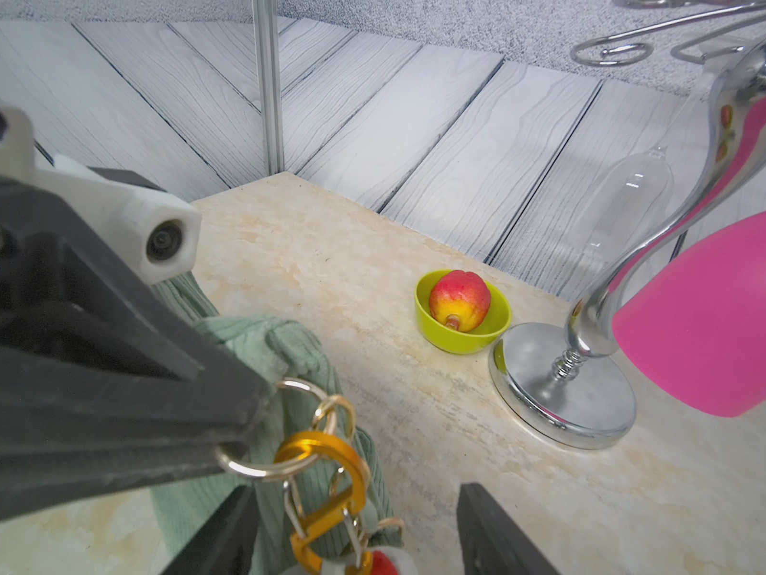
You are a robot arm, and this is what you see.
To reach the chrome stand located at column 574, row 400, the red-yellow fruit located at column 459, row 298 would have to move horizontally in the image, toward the right.
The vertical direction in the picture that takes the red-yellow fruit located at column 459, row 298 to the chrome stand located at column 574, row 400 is down.
